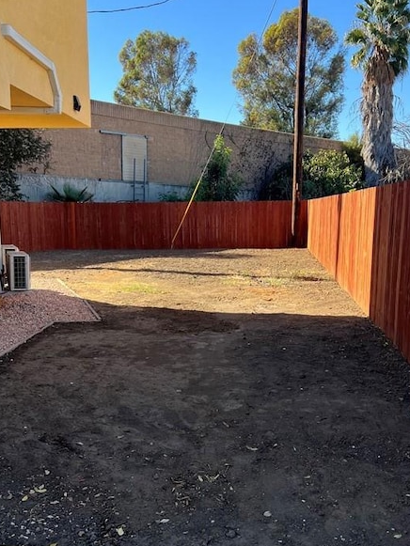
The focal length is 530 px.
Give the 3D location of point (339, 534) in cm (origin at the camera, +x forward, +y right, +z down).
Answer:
(269, 70, 136)

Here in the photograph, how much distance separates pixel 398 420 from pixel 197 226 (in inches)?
667

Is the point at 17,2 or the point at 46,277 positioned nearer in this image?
the point at 17,2

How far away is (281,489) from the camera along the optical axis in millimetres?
3145

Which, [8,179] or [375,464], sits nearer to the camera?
[375,464]

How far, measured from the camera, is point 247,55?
39.4 meters

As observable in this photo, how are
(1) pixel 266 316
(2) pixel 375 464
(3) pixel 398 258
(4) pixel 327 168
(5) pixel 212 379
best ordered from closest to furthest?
(2) pixel 375 464, (5) pixel 212 379, (3) pixel 398 258, (1) pixel 266 316, (4) pixel 327 168

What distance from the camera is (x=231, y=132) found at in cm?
2778

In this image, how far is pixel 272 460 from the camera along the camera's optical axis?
3.49 m

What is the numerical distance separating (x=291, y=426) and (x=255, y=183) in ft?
83.8

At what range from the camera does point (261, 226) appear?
68.7 ft

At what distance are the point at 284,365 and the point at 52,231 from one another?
16043 mm

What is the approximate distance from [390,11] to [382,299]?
762 inches

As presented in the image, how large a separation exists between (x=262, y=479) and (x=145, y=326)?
15.0ft

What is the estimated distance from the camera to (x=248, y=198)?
28240 mm

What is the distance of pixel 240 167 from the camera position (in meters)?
28.0

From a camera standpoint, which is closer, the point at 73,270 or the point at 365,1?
the point at 73,270

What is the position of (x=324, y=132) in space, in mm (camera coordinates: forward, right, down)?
(40887, 9036, -10595)

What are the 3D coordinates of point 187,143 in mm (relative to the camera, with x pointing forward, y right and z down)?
(26978, -879, -6468)

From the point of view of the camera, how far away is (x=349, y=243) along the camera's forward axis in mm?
10196

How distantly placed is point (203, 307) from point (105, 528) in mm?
6440

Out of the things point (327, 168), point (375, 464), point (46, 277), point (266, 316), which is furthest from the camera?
point (327, 168)

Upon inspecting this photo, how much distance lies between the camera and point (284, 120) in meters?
39.0
